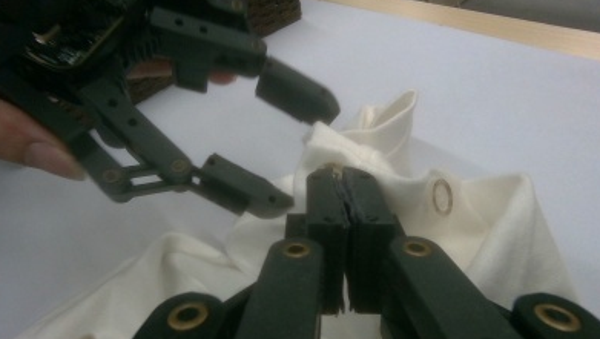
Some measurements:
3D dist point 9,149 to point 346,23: 39.9 cm
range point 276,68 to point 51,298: 21.5 cm
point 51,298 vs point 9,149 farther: point 51,298
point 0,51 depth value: 11.6 cm
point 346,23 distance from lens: 43.2 cm
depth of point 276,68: 15.9 cm
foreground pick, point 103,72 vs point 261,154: point 103,72
